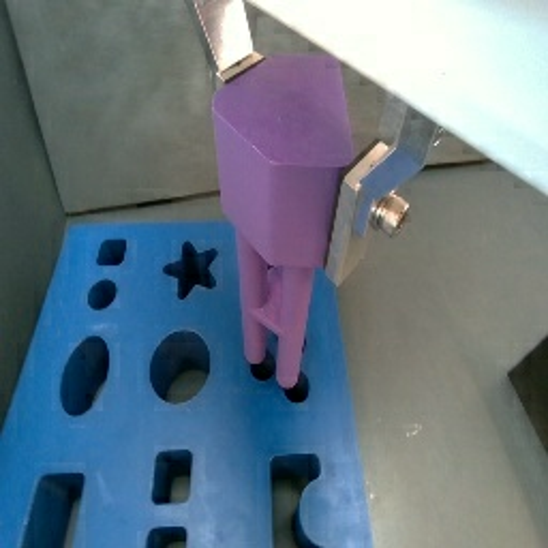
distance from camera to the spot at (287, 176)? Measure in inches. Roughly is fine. 5
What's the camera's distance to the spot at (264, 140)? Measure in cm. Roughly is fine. 14
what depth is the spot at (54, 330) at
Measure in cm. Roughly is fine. 25
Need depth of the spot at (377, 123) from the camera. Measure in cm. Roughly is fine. 40
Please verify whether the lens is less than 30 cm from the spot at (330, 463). Yes.
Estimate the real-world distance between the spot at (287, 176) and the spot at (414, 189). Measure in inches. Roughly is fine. 13
